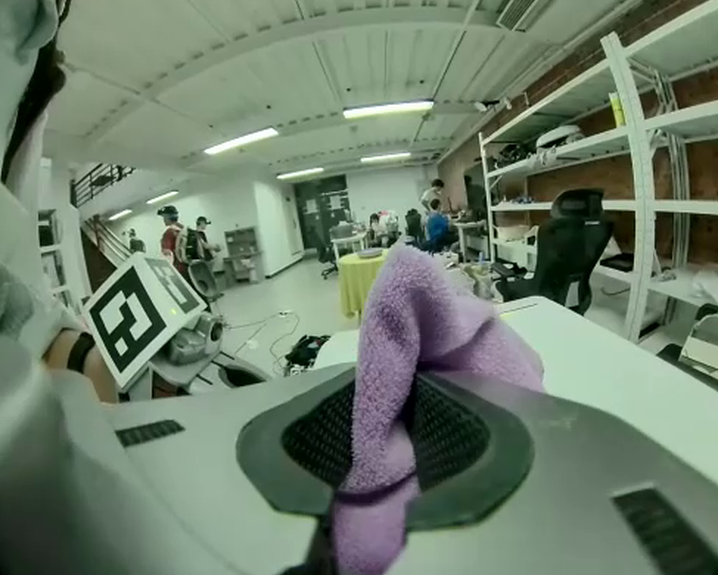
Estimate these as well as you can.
Taking depth into account, the spot at pixel x=484, y=294 and the spot at pixel x=320, y=267 are 13.4 ft apart.
Taking depth into account, the spot at pixel x=357, y=139 and the spot at pixel x=233, y=102 are 8.9 ft apart.
Taking depth into account, the spot at pixel x=472, y=86 and the spot at pixel x=528, y=317 are 12.2 ft apart.
